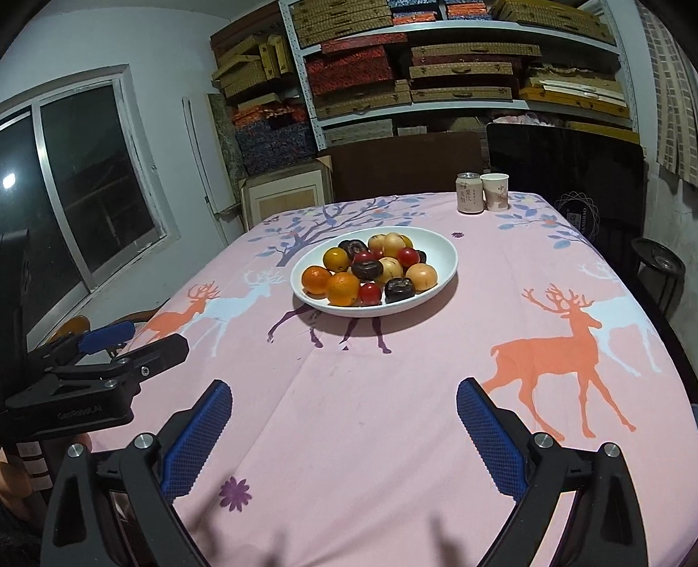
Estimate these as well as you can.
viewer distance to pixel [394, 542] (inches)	5
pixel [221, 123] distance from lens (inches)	61
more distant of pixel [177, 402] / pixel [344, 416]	pixel [177, 402]
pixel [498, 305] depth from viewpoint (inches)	13
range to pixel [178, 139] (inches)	50
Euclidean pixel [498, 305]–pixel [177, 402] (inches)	17
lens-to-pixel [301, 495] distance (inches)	7
